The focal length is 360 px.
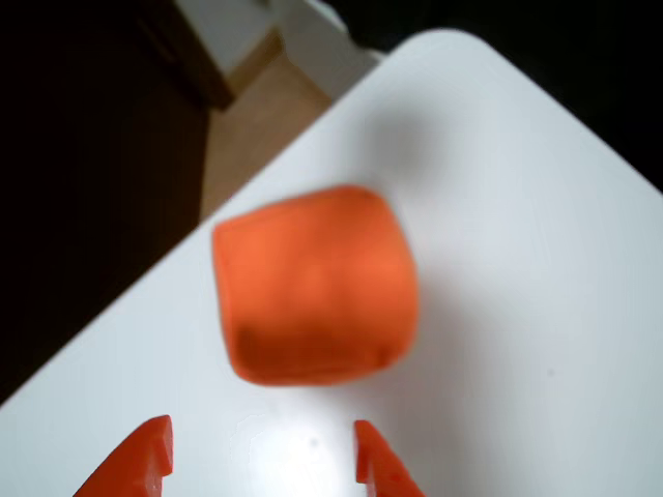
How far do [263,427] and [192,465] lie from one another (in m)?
0.042

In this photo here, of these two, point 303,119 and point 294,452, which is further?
point 303,119

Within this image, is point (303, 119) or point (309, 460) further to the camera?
point (303, 119)

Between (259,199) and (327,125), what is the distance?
2.04 inches

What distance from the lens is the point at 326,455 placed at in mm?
175

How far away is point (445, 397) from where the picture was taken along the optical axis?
0.173 meters

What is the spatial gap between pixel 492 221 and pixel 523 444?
106 millimetres

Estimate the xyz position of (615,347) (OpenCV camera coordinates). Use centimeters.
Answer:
(13.4, 4.4, 16.7)

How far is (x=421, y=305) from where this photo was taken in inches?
6.93

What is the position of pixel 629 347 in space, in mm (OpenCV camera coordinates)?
(140, 44, 167)

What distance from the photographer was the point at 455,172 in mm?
178

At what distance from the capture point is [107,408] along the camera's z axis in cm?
18.6

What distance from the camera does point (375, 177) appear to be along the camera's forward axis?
182 mm

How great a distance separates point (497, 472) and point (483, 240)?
0.109 m

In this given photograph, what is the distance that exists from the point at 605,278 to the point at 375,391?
0.398 feet

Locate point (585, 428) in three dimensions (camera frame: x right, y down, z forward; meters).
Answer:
(0.120, 0.082, 0.167)

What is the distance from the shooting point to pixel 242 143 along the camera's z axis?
0.939 meters

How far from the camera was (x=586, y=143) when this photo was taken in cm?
17.4

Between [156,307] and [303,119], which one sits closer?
[156,307]

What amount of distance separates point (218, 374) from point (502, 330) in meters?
0.142

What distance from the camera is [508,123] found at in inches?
6.99
